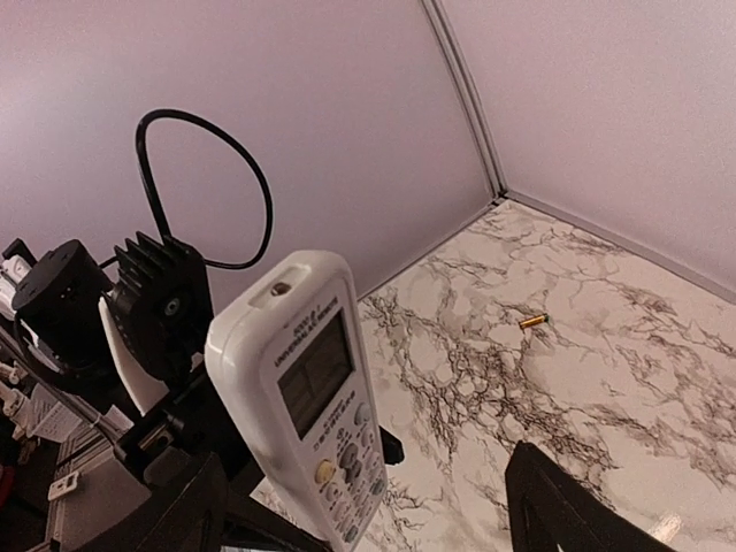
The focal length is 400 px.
Need depth of the spot at [77, 351] from the camera.
~17.7 cm
how far between the spot at [137, 257] and the spot at [527, 119]
~69.3 cm
i need the depth for the spot at [108, 441]
~73.6 cm
What's the spatial distance between the spot at [77, 351] and the spot at [243, 243]?
~52.1 cm
